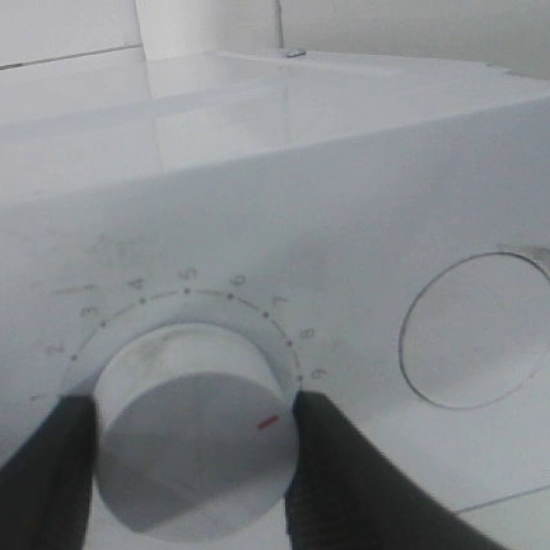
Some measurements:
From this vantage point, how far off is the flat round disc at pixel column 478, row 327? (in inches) 5.6 in.
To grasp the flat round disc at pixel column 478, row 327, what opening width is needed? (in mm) 38 mm.
